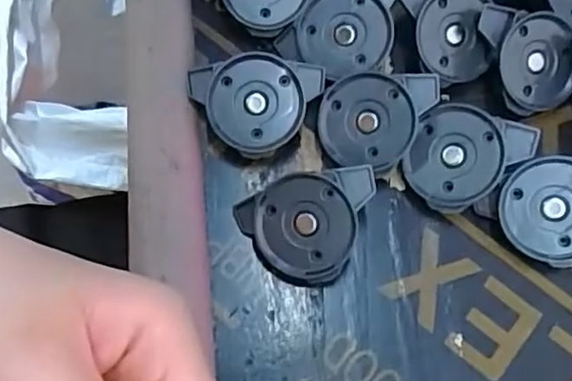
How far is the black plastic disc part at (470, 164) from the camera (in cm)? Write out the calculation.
Edges: (403, 156), (534, 156)
Actual size ~ 5.6 cm
Size in the image = 534 - 403 = 131 px
Focal length ~ 620 px
Depth = focal length * actual size / size in the image = 620 * 5.6 / 131 = 26.5 cm
